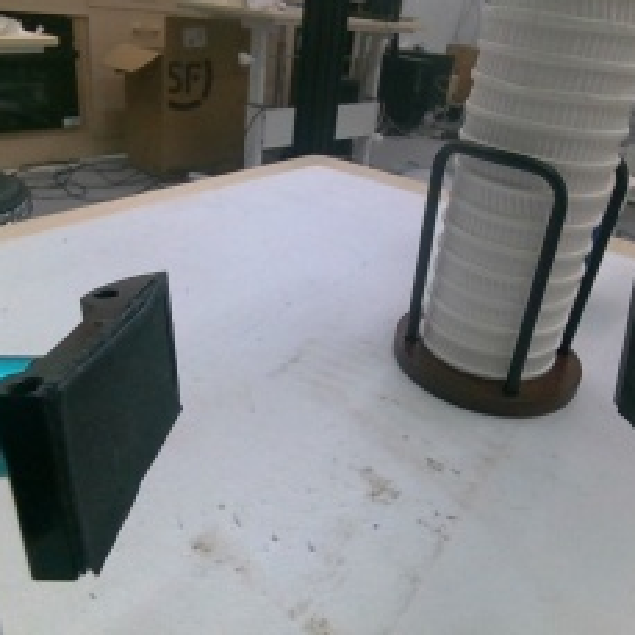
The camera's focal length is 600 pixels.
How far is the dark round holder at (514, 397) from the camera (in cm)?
29.5
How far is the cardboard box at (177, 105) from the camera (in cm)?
238.0
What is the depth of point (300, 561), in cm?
21.6
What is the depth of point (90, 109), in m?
2.671
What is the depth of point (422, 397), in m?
0.315
